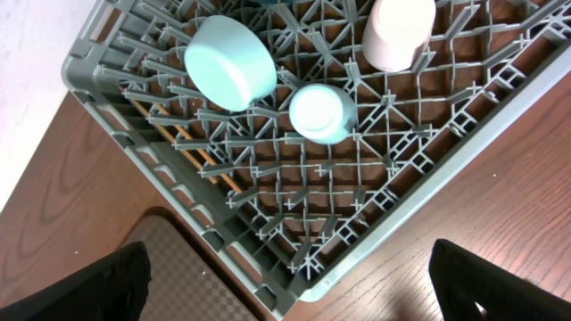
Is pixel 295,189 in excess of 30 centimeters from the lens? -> Yes
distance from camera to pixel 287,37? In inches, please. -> 16 inches
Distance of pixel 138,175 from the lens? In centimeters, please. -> 51 centimeters
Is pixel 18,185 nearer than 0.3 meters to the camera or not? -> No
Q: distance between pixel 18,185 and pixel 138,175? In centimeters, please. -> 33 centimeters
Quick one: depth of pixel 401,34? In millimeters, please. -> 274 millimeters
